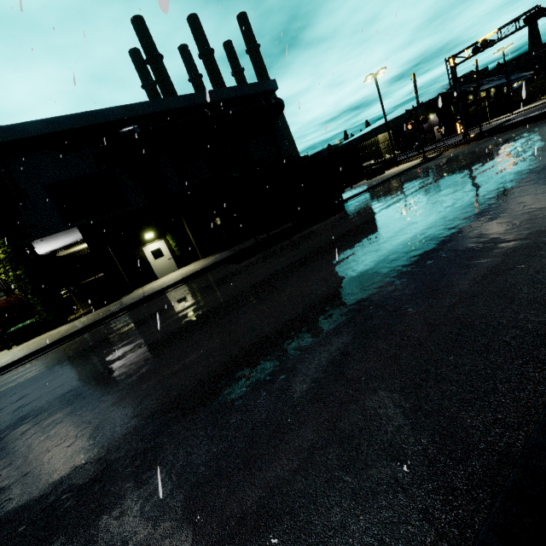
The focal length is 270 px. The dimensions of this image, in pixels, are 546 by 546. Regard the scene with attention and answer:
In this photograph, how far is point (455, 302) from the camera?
14.2 ft

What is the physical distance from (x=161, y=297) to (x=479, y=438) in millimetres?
13851

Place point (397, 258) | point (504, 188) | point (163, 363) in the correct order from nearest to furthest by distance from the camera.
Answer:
point (163, 363) → point (397, 258) → point (504, 188)

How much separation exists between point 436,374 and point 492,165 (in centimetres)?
1453

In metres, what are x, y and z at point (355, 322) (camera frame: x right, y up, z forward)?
(1.48, -0.88, 4.90)

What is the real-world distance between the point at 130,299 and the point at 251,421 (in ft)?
46.0

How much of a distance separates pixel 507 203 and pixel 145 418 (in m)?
10.1

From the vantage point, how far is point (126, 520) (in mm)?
2959

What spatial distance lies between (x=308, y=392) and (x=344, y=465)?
3.69 feet

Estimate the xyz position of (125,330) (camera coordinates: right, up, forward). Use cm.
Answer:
(-567, -222, 1052)

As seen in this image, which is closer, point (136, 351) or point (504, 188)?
point (136, 351)

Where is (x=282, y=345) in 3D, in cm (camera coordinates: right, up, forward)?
(18, -135, 512)

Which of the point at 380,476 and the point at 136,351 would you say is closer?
the point at 380,476

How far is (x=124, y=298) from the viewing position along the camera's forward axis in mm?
16828

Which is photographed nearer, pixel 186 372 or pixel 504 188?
pixel 186 372

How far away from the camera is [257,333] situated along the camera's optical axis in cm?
599

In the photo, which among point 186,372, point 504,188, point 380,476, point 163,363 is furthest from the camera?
point 504,188

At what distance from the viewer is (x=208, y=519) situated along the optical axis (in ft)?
8.66

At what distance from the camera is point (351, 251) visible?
8.94 metres

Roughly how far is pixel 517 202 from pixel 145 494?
10111mm

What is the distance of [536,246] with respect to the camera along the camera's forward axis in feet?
16.3

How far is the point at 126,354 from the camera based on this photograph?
26.1 feet

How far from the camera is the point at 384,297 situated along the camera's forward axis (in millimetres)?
5332
